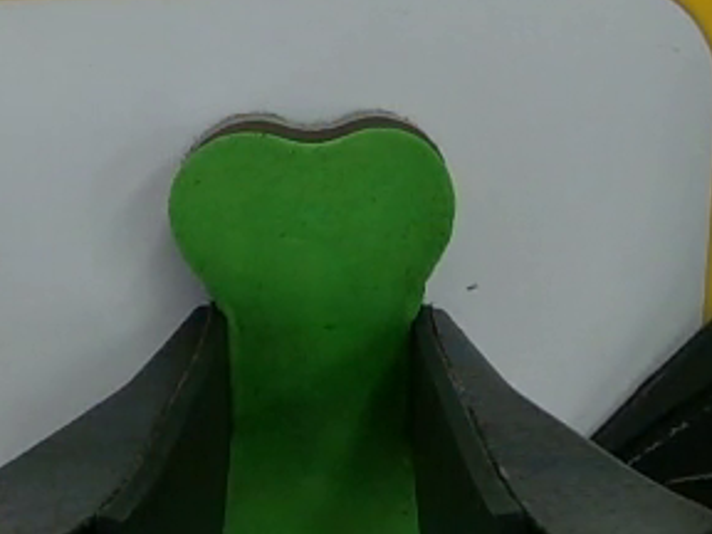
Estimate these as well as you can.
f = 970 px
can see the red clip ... No.
